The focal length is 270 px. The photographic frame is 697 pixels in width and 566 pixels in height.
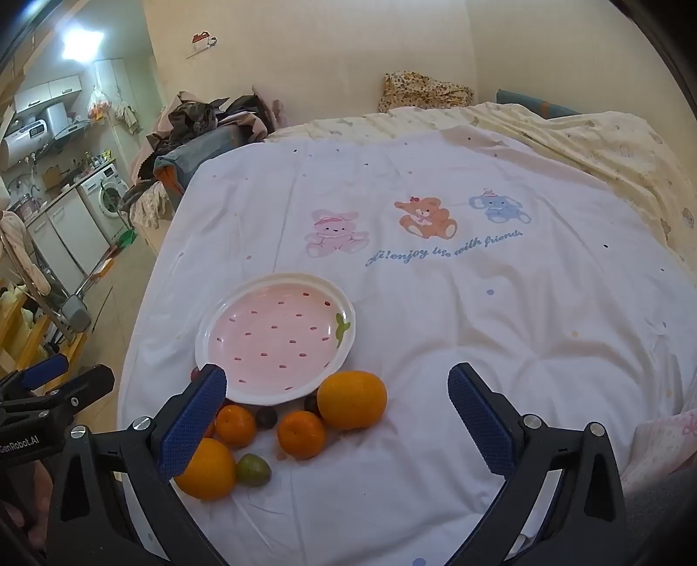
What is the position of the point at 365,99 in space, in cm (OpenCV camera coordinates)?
(17.1, -119.0, 136.0)

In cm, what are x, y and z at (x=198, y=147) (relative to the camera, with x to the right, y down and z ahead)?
(-37.5, -38.5, 57.9)

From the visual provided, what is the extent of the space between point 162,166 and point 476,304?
673 mm

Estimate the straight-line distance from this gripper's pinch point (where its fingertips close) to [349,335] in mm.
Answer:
163

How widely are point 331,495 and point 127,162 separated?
3329 mm

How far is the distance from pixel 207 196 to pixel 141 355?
0.39 metres

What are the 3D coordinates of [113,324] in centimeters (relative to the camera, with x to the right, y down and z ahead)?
(-134.5, 20.6, 118.0)

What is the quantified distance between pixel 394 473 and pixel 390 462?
0.035 feet

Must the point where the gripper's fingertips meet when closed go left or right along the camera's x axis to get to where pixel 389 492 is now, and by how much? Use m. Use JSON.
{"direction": "right", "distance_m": 0.040}

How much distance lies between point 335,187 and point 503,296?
43.8 cm

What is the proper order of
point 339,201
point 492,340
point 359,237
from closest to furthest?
point 492,340
point 359,237
point 339,201

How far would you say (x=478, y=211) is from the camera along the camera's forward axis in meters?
0.43

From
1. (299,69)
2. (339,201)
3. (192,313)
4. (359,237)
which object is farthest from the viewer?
(299,69)

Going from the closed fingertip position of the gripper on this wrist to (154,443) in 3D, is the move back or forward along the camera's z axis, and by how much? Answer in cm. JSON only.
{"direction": "back", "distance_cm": 7.5}

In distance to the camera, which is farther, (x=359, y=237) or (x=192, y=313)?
(x=359, y=237)

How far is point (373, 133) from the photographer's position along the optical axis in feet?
3.02

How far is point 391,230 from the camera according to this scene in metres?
0.44

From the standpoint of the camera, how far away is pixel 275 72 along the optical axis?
118.3 cm

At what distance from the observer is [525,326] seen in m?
0.26

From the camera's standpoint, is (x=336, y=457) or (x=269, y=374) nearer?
(x=336, y=457)

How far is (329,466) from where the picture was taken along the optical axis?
7.67 inches

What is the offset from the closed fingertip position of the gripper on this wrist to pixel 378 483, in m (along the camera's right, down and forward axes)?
(0.032, 0.119, 0.045)

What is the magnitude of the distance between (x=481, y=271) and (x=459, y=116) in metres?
1.06

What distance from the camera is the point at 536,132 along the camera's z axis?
631mm

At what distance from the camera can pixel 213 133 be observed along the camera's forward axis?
2.265 feet

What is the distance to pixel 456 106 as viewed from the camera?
4.166ft
